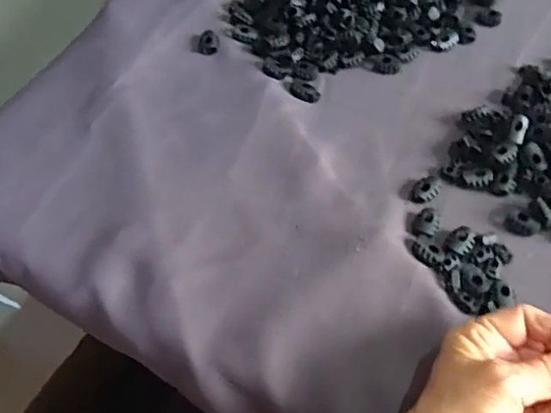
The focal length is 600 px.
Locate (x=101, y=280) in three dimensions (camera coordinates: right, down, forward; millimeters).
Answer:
(-116, 49, 426)

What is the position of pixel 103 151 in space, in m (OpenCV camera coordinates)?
(-0.132, -0.045, 0.482)

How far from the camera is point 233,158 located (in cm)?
46.3

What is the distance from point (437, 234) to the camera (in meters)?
0.409

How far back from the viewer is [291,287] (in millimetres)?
398

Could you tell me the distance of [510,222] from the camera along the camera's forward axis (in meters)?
0.411

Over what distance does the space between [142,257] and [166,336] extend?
2.30 inches

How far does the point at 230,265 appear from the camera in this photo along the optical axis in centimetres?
41.5

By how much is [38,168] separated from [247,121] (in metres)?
0.164

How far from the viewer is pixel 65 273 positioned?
0.435 meters

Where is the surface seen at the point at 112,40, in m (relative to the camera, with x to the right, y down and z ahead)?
(-0.145, -0.151, 0.548)

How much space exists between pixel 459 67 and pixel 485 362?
0.278 metres

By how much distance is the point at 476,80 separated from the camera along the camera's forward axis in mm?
487

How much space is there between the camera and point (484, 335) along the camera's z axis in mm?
327

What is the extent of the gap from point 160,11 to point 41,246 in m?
0.247

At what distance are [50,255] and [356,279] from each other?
218 millimetres

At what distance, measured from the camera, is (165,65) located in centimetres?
53.0

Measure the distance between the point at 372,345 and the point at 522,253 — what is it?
0.123 meters
